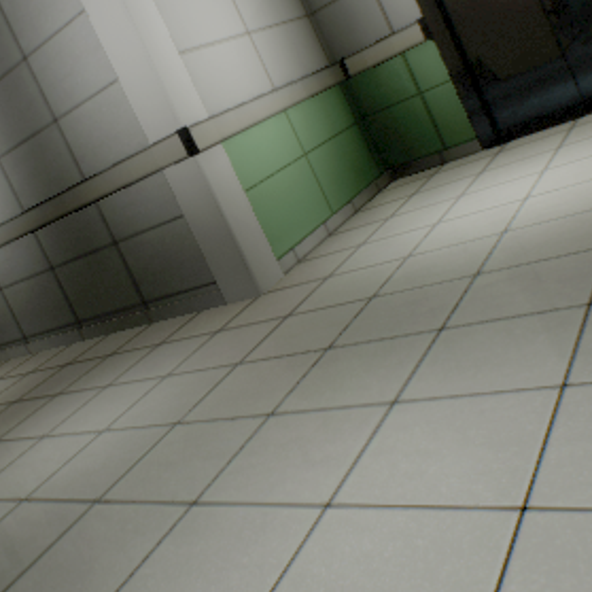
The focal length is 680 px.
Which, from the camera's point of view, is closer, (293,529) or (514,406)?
(293,529)

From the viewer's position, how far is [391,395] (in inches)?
93.2

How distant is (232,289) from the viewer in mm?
4393

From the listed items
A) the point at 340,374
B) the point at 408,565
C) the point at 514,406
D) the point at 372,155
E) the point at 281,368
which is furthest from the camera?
the point at 372,155

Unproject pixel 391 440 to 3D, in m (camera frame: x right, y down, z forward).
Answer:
(0.25, 0.40, 2.11)

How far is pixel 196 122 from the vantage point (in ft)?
13.5

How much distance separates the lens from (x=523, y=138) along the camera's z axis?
5.42 meters

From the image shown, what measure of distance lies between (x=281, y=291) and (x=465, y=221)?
3.63 feet

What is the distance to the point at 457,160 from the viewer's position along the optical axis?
18.9 feet

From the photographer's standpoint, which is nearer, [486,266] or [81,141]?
[486,266]

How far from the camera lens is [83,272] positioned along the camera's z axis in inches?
199

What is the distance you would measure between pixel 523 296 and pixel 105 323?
3.36 m

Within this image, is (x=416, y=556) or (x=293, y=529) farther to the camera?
(x=293, y=529)

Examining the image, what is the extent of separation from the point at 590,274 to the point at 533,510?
49.3 inches

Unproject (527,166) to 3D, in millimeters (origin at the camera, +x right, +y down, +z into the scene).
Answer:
(1403, -840, 4540)

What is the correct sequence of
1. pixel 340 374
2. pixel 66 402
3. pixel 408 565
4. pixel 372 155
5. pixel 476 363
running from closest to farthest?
1. pixel 408 565
2. pixel 476 363
3. pixel 340 374
4. pixel 66 402
5. pixel 372 155

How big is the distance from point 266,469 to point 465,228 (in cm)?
208

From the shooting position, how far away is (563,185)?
3.81m

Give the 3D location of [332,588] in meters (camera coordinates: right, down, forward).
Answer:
(0.06, 0.63, 1.62)

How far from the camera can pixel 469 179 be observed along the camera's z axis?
490 centimetres

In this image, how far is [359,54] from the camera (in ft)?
18.6

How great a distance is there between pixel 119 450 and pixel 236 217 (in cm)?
184

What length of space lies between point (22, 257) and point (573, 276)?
419 cm
